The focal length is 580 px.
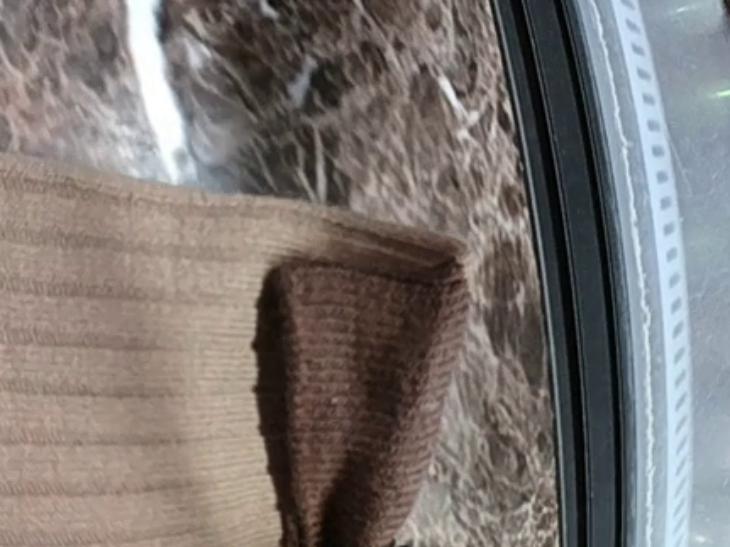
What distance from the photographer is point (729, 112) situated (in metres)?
0.35

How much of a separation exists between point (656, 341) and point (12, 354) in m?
0.21

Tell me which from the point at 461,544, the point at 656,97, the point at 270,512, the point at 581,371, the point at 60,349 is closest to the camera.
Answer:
the point at 60,349

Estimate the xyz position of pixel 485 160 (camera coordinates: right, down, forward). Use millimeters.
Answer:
(29, -27, 137)

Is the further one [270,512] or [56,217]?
[270,512]

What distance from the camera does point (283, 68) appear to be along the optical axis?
97mm

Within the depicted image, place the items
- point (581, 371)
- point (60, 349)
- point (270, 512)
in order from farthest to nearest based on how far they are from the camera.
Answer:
point (581, 371), point (270, 512), point (60, 349)

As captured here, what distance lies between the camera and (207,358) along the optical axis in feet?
0.27

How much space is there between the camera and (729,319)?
300 millimetres

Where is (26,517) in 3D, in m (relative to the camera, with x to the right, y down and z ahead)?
(-0.044, 0.032, 0.062)

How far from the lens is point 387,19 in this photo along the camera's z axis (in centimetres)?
11.6

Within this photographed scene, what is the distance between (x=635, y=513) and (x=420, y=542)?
128mm

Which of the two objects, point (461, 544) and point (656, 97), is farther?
point (656, 97)

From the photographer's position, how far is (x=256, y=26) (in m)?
0.09

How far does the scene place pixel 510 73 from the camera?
0.15 m

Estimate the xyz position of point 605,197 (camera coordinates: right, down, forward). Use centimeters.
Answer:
(8.0, -2.5, 18.1)

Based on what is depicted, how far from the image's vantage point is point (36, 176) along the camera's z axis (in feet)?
0.21

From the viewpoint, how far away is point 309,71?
0.333ft

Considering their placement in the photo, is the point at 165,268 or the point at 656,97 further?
the point at 656,97

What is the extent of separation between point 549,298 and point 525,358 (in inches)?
0.77

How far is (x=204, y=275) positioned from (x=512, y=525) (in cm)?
10.8

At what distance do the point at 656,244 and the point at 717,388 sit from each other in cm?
13.0
